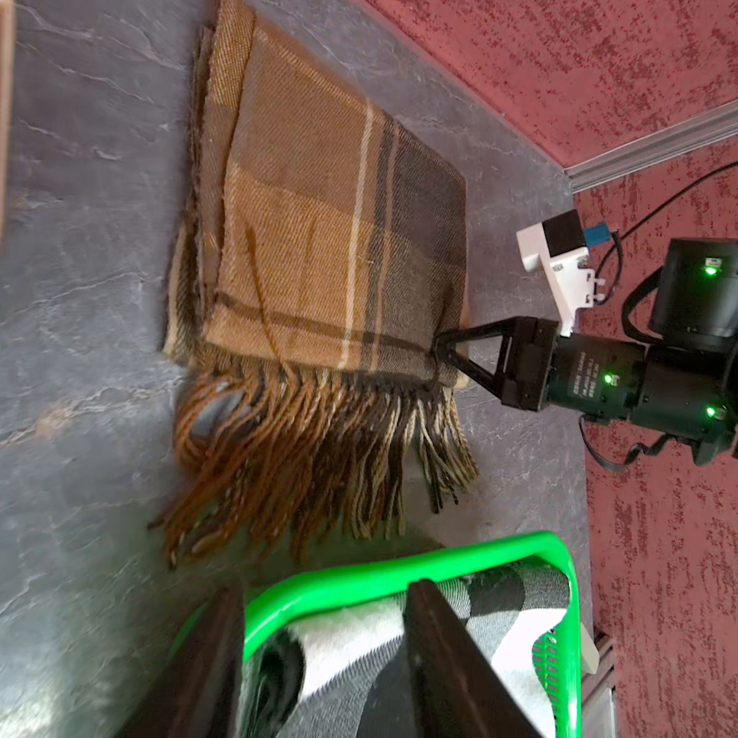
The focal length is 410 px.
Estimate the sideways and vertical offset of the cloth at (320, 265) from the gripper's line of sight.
0.005 m to the left, 0.012 m up.
